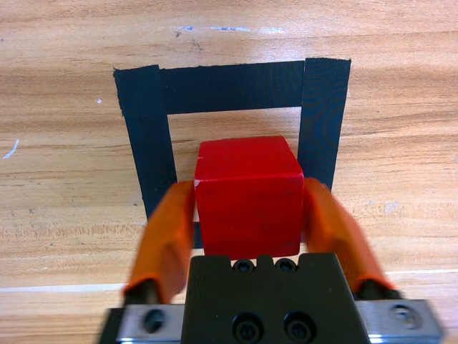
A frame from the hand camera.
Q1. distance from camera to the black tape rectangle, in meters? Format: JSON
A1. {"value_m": 0.125}

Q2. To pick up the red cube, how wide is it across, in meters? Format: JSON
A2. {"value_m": 0.041}

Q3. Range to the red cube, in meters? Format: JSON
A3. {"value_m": 0.108}

